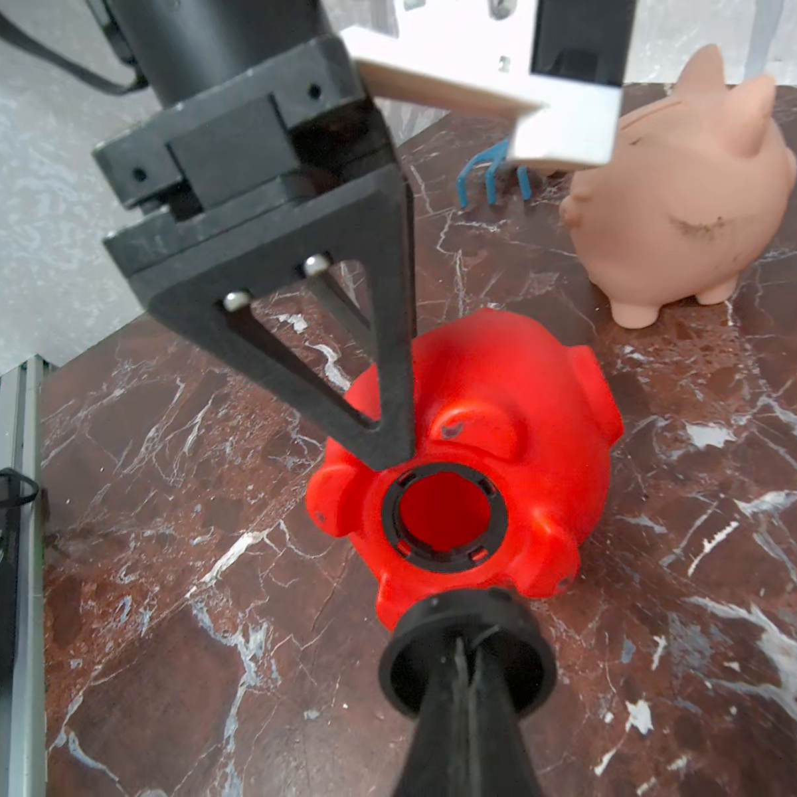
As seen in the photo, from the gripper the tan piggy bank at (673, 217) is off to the right.
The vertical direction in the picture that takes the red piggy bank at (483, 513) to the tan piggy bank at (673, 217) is up.
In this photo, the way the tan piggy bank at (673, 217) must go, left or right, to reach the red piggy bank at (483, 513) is left.
